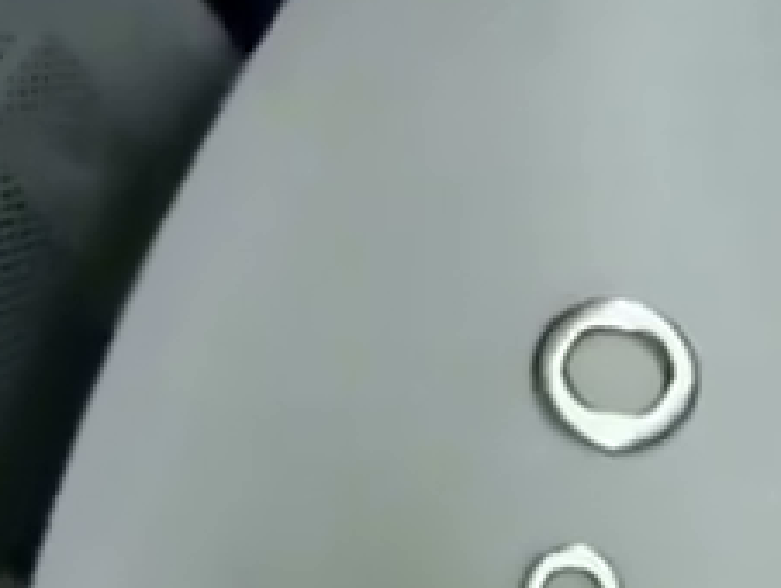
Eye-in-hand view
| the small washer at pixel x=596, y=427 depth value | 15.0 centimetres |
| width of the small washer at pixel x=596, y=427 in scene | 3.5 centimetres |
